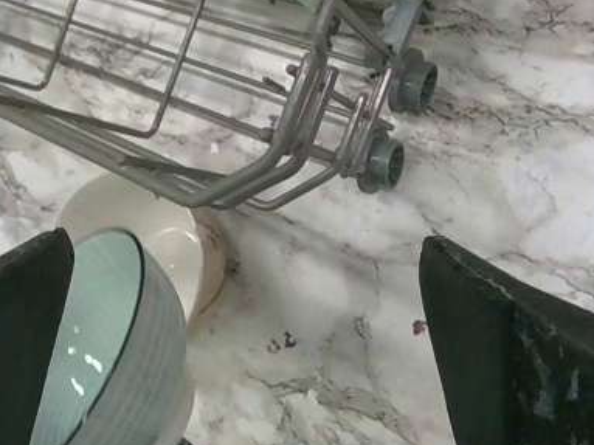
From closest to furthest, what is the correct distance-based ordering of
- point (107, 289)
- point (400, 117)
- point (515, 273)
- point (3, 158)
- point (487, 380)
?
1. point (487, 380)
2. point (107, 289)
3. point (515, 273)
4. point (400, 117)
5. point (3, 158)

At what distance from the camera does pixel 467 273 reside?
11.8cm

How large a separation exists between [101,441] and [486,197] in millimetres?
230

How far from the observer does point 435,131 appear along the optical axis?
0.343 meters

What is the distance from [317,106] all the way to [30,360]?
0.136 metres

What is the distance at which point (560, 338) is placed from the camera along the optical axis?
0.282ft

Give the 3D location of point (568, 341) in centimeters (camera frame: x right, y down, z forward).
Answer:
(3.6, 1.6, 8.5)

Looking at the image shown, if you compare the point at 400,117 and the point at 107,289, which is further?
the point at 400,117

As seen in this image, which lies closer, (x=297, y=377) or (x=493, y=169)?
(x=493, y=169)

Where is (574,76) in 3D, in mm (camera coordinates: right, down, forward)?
(144, -76, 315)

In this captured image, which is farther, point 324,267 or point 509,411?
point 324,267

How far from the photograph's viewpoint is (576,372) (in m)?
0.077

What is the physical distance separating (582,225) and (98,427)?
247 millimetres

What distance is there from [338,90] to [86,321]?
0.666 ft

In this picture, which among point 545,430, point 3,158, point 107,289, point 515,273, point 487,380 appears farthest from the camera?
point 3,158

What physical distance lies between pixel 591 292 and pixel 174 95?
0.282 metres

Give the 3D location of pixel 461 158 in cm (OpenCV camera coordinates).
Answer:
(9.0, -3.5, 33.7)

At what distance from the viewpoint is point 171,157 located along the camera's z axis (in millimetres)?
415

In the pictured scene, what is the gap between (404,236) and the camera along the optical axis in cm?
34.8

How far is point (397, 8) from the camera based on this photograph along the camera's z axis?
0.271 m

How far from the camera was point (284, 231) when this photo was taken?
0.378 meters

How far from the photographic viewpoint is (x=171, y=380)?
20.7cm

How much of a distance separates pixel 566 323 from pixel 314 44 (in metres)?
0.142
